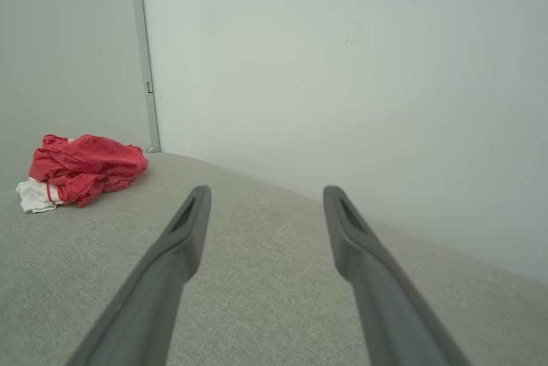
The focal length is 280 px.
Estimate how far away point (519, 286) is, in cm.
31.5
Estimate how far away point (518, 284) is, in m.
0.319
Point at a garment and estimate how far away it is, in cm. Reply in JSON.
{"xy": [90, 165], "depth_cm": 40.9}
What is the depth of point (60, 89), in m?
0.717
